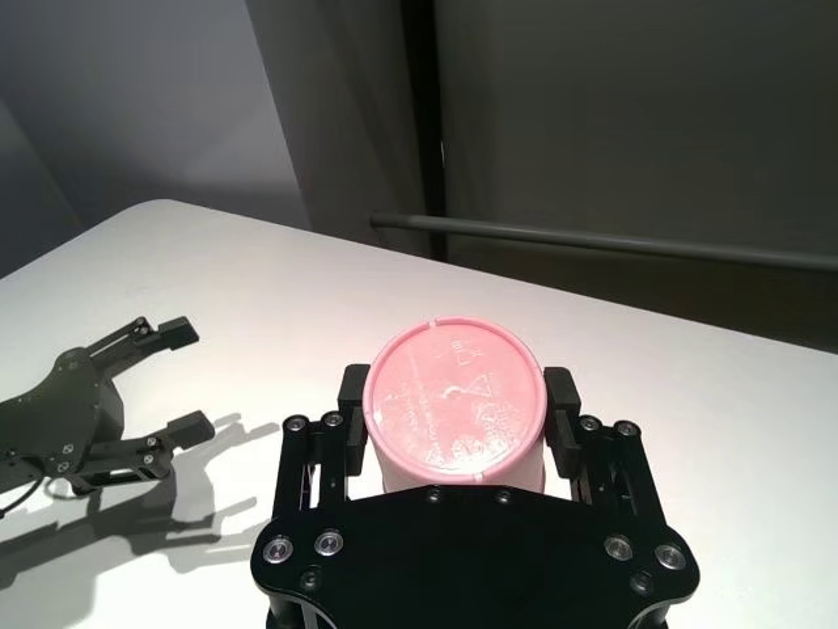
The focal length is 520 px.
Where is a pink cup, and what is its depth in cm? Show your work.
Location: (455, 393)
Endpoints: (363, 404), (545, 404)
Size in the image = 545 - 363 = 182 px
Physical size ≈ 5.4 cm
Depth = focal length × physical size / size in the image = 520 × 5.4 / 182 = 15.4 cm
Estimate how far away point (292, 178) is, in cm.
65.2
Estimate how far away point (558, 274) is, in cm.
99.6
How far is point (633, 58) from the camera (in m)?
0.734
